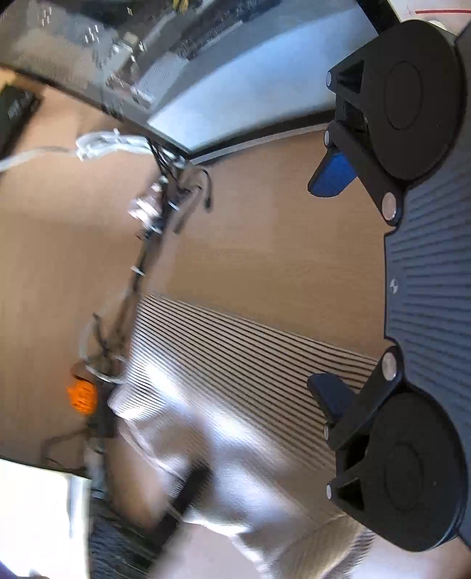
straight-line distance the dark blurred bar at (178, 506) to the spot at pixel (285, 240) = 10.0 inches
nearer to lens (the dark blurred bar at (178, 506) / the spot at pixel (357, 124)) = the spot at pixel (357, 124)
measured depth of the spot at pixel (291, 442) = 5.8 inches
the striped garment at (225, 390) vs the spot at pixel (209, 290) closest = the striped garment at (225, 390)
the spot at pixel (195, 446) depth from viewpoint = 8.0 inches
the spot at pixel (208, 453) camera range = 7.5 inches
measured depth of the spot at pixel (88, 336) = 14.5 inches
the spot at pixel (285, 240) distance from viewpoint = 9.6 inches
